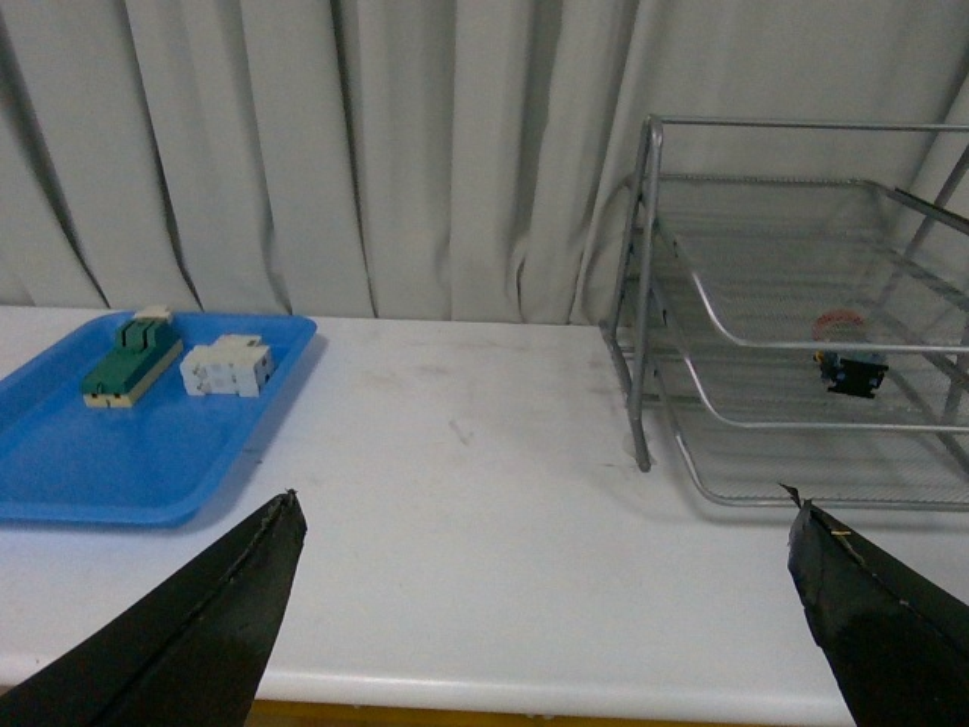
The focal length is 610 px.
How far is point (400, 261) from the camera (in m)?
0.699
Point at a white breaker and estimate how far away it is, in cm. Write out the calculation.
Position in the image: (227, 365)
Edges: (179, 366), (274, 366)
Apparent size = 274 - 179 = 95 px
Physical size ~ 9.0 cm
Distance = focal length * physical size / apparent size = 610 * 9.0 / 95 = 57.8 cm
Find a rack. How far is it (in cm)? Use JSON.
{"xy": [648, 303], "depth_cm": 51.4}
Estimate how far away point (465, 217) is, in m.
0.659
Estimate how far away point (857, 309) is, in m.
0.696
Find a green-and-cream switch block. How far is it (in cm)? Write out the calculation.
Position in the image: (130, 364)
Edges: (90, 406), (169, 320)
Apparent size = sqrt((169 - 90)**2 + (406 - 320)**2) = 117 px
Physical size ~ 12.5 cm
Distance = focal length * physical size / apparent size = 610 * 12.5 / 117 = 65.2 cm
